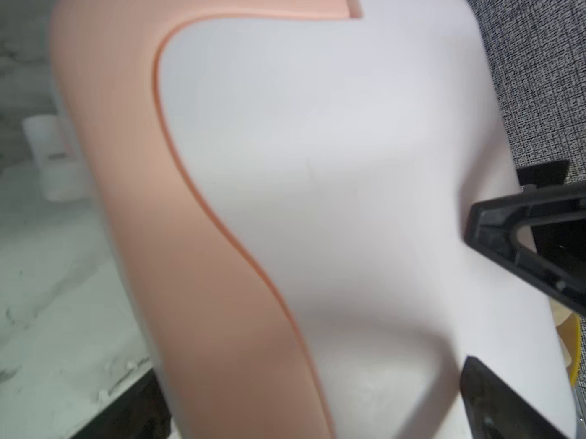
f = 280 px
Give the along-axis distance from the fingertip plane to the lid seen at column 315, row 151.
0.7 centimeters
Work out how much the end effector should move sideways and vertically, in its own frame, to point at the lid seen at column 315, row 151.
0.1 centimeters right / 6.9 centimeters up
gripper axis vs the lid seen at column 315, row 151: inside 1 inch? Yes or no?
no
